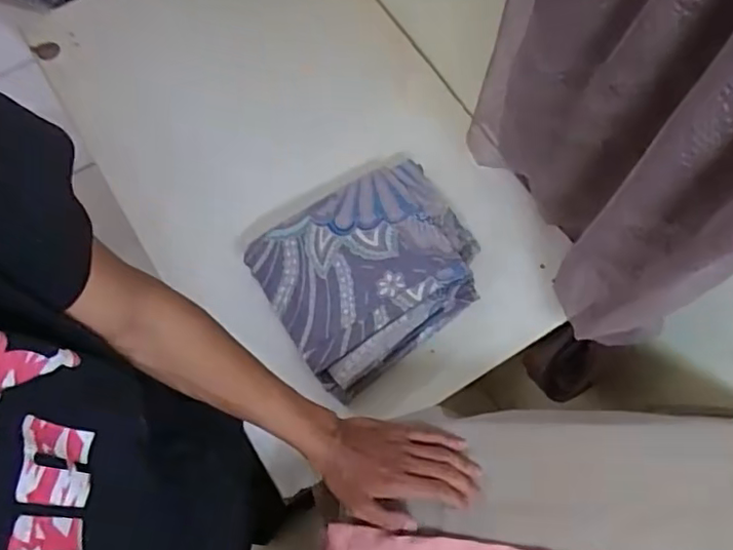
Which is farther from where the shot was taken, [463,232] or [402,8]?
[402,8]

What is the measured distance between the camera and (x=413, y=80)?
870 millimetres

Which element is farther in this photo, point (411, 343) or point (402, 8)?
point (402, 8)

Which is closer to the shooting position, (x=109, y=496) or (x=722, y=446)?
(x=109, y=496)

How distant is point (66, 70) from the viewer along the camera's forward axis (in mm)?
906

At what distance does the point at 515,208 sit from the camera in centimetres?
82.7

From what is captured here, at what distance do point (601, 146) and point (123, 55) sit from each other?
677mm

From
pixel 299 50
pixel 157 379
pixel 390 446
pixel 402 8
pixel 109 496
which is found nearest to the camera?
pixel 109 496

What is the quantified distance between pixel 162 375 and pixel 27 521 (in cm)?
16.5

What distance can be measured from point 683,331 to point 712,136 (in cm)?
27.4

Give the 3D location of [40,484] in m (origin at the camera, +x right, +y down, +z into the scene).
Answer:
(-0.177, 0.114, 0.337)

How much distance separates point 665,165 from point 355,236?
1.269ft

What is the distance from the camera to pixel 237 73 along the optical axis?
34.61 inches

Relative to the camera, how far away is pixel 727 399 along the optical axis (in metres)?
0.784

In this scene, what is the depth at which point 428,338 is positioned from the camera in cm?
78.0

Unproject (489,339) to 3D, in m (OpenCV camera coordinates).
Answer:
(0.157, 0.082, 0.797)

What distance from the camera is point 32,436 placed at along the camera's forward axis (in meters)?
0.333

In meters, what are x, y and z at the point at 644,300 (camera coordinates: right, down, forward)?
(0.277, 0.025, 0.622)

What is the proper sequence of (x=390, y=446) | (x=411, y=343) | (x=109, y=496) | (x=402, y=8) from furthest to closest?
(x=402, y=8) → (x=411, y=343) → (x=390, y=446) → (x=109, y=496)

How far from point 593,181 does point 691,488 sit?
334 mm

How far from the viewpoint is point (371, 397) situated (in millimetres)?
761

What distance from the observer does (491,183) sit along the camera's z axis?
832 millimetres

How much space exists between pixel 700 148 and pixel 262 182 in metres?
0.584
